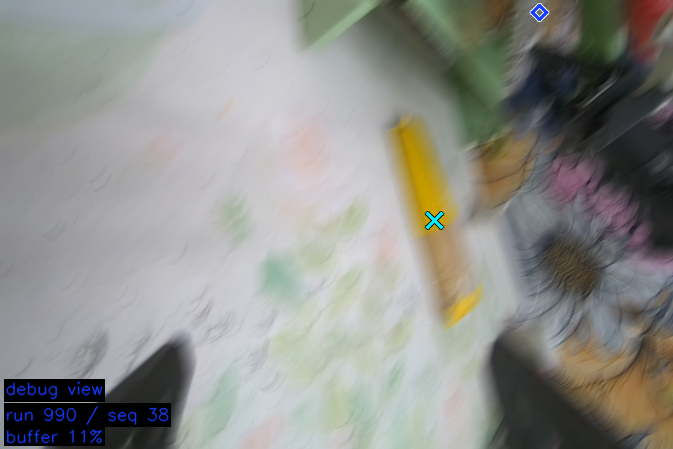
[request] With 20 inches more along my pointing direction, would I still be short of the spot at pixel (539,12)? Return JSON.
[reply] {"answer": false}
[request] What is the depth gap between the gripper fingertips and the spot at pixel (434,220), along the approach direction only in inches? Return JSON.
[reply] {"answer_in": 11.7}
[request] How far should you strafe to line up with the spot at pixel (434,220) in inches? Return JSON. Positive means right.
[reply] {"right_in": 5.4}
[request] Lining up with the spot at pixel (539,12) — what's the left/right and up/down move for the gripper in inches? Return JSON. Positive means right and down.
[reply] {"right_in": 7.8, "down_in": -3.6}
